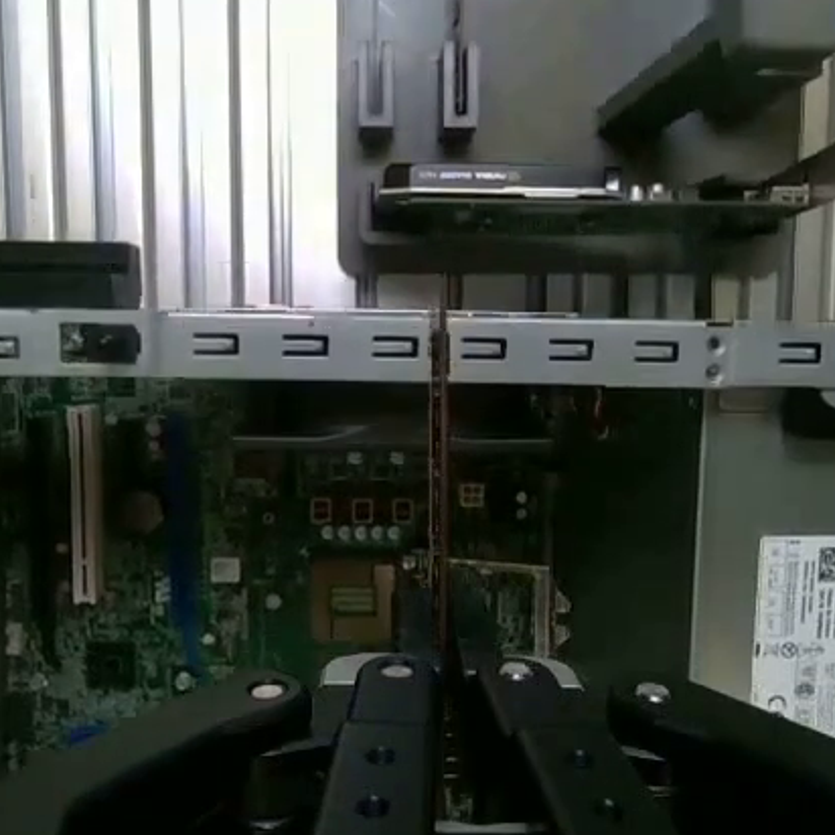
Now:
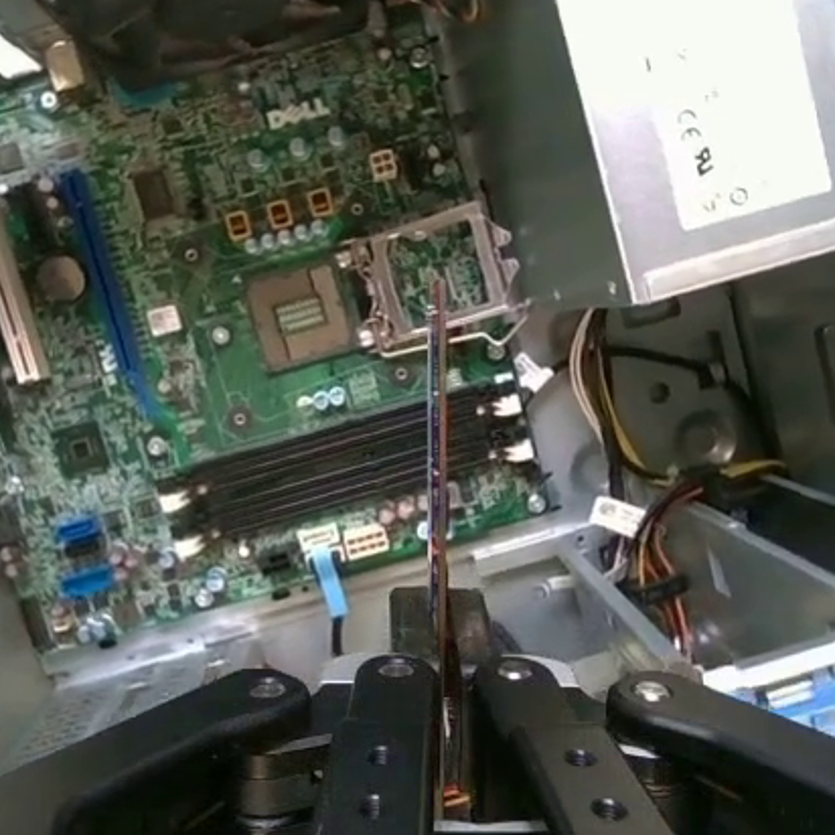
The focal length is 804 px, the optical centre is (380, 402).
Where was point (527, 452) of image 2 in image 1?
hidden
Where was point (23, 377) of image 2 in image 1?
[79, 598]
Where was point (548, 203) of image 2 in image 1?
[620, 651]
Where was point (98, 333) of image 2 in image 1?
[159, 564]
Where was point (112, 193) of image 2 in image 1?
[210, 442]
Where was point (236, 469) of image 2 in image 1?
hidden
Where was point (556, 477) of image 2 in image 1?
hidden
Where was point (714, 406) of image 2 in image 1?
hidden
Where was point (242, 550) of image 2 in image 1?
hidden
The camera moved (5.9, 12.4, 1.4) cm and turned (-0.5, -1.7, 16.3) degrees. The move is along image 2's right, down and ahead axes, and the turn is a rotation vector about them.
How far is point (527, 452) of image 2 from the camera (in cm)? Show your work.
Match in image 1: hidden, so can't triangulate
Depth by eye ≈ 34.5 cm
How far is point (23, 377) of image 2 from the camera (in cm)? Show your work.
Match in image 1: (79, 598)
Lens distortion: small
With the camera's turn undone = (79, 598) rotated by (0.5, 1.7, -16.3) degrees = (171, 661)
Shift in y = 661 − 377 = 284 px
Pixels from centre = 661 − 402 = 259 px
Depth = (focal length × move down − pixels from centre × move ahead) ÷ shift = (804 × 12.4 − 259 × 1.4) ÷ 284 = (9969.6 − 362.6) ÷ 284 = 9607 ÷ 284 = 33.8 cm
